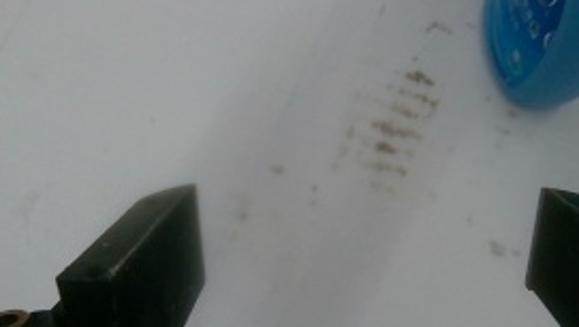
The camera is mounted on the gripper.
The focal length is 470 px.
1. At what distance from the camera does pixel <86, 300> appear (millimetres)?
~69 mm
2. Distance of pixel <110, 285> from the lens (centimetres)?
~6.9 cm
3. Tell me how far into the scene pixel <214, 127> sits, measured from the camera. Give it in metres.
~0.270 m
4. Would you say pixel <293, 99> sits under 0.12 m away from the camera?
no
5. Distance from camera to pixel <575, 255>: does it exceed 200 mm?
no
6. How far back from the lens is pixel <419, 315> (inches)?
~9.1 in
